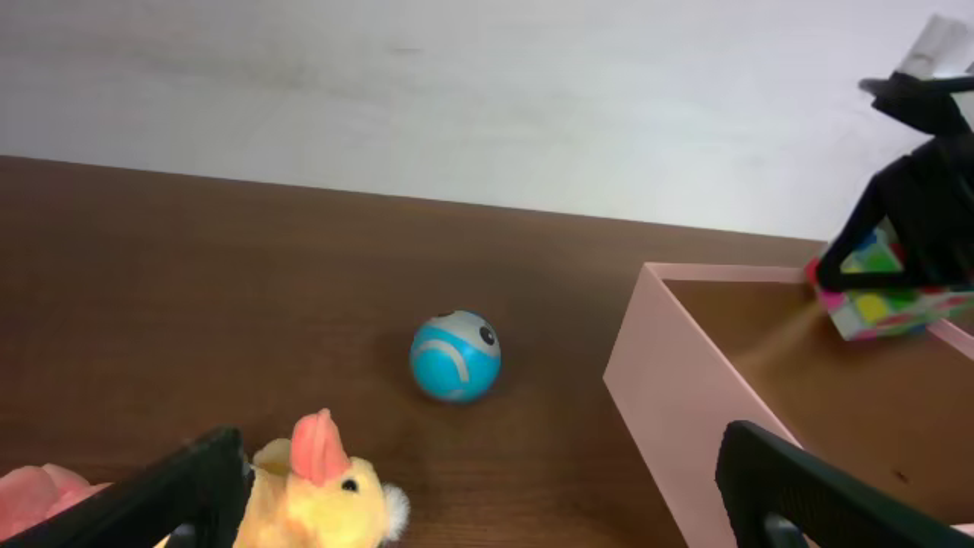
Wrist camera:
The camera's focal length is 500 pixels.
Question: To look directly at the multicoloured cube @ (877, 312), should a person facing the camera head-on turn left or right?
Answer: Left

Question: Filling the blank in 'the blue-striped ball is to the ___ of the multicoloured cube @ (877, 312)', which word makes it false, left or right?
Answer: Right

